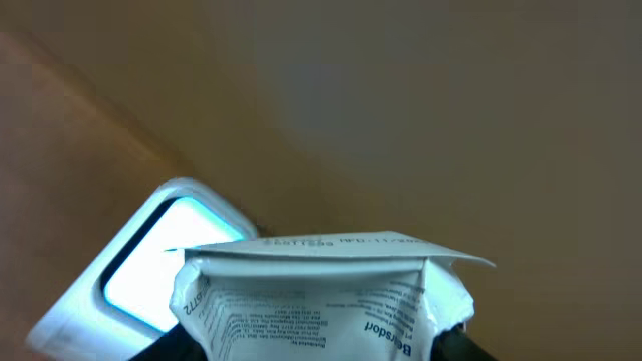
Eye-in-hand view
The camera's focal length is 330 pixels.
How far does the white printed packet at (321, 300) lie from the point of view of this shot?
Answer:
approx. 7.8 centimetres
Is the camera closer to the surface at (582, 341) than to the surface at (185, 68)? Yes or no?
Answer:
no
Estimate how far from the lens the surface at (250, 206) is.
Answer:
approx. 35.0 centimetres
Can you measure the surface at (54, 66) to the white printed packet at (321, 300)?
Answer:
approx. 34.7 centimetres
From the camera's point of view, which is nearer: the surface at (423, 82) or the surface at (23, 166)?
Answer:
the surface at (423, 82)
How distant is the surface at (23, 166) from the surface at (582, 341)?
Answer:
approx. 54.8 centimetres
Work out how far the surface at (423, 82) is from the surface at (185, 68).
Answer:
approx. 18.3 centimetres
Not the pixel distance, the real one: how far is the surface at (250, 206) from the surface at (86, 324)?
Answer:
approx. 18.1 centimetres
